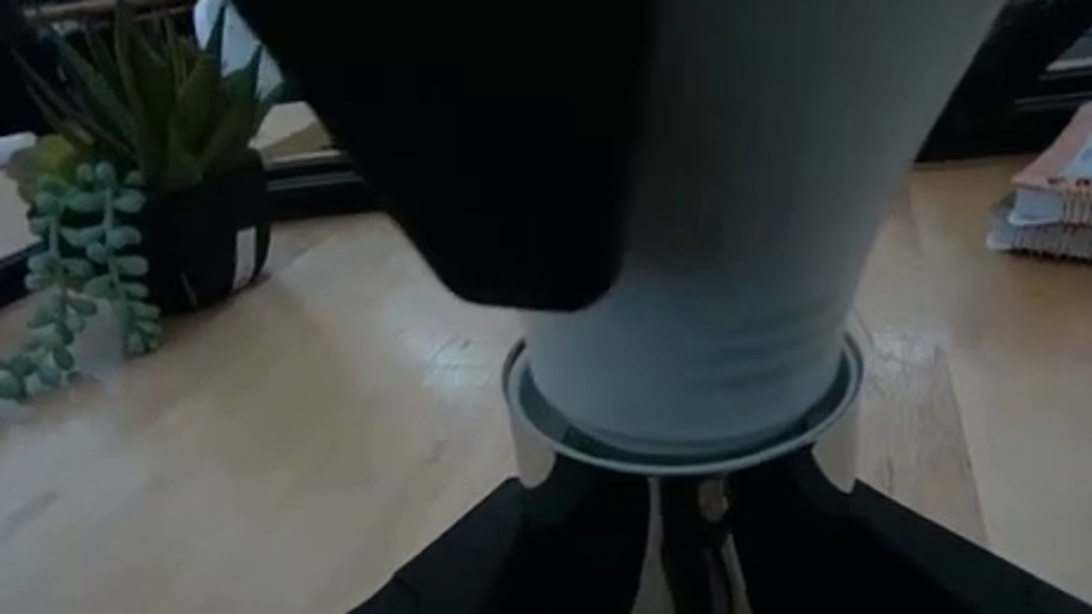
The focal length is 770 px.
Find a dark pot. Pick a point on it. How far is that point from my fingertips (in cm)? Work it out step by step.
Where the fingertips would meet: at (686, 515), depth: about 11.0 cm
Dark pot: at (203, 222), depth: about 32.6 cm
Forward = object depth - fingertip depth = 32.6 - 11.0 = 21.6 cm
Right of the fingertips: about -18.8 cm
Down from the fingertips: about -8.8 cm
Distance = sqrt(forward^2 + right^2 + down^2) = sqrt(21.6^2 + (-18.8)^2 + (-8.8)^2) = 30.0 cm
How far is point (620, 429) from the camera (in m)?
0.08
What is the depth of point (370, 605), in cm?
6.9
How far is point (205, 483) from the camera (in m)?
0.22
